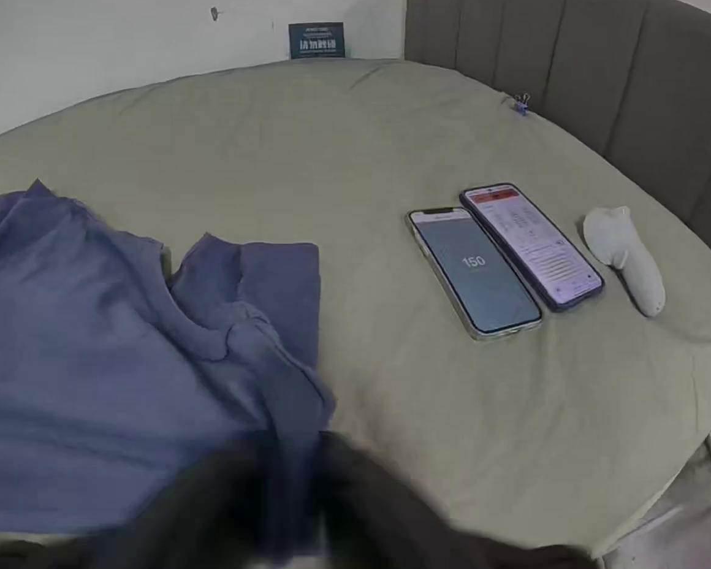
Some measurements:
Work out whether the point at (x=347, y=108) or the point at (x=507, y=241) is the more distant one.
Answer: The point at (x=347, y=108)
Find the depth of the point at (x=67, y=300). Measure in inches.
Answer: Approx. 8.4 in
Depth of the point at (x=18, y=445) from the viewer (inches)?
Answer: Approx. 5.4 in
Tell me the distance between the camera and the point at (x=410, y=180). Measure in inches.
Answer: Approx. 14.5 in
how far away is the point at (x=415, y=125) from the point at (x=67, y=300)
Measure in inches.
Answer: Approx. 18.9 in
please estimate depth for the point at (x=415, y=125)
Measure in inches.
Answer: Approx. 18.6 in
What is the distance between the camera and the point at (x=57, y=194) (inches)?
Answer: Approx. 12.9 in
